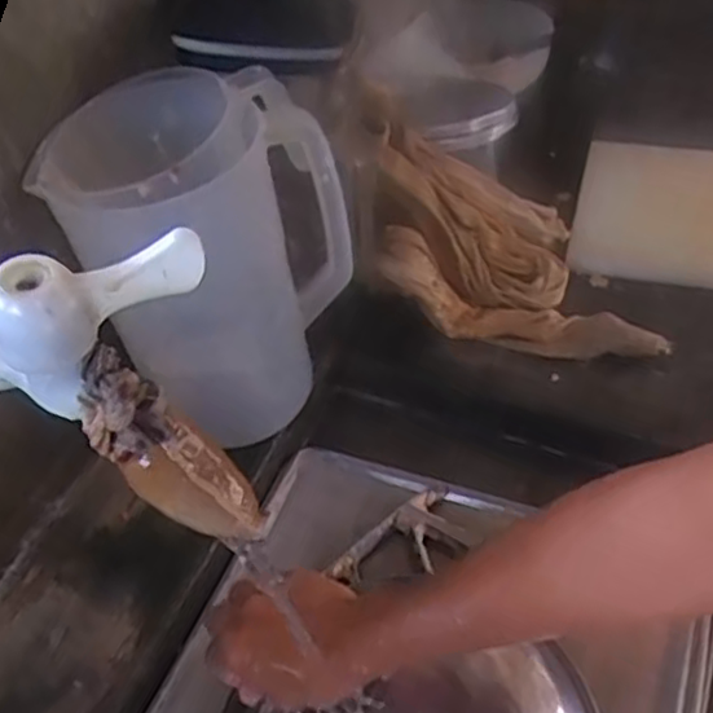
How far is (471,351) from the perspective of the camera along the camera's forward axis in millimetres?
696

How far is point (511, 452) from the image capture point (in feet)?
2.35

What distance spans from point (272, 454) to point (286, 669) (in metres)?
0.24

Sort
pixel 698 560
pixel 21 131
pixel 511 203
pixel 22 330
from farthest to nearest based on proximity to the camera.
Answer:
pixel 511 203 → pixel 21 131 → pixel 698 560 → pixel 22 330

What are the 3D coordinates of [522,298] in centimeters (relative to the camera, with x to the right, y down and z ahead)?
(14.9, -5.2, 71.0)

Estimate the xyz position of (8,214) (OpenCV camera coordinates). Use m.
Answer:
(-0.233, -0.095, 0.532)

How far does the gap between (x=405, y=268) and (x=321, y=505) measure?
21.0 cm

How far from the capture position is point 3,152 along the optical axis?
1.659 ft

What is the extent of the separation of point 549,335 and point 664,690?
30.2 cm

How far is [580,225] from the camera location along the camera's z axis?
754 millimetres

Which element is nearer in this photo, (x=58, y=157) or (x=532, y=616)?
(x=532, y=616)

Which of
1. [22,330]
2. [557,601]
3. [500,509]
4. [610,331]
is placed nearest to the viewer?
[22,330]

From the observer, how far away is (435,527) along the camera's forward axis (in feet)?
2.00

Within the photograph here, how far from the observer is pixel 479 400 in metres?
0.69

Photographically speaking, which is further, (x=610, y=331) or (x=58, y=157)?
(x=610, y=331)

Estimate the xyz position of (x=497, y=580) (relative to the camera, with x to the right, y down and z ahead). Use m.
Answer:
(0.069, 0.109, 0.386)

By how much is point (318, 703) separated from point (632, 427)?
34.7 cm

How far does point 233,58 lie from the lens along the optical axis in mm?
548

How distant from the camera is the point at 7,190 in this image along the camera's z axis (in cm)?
52.1

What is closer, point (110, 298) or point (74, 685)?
point (110, 298)

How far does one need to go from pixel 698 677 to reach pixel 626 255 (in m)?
0.39

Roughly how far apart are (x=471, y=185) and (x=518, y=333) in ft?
0.49

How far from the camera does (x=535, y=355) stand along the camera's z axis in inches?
27.46
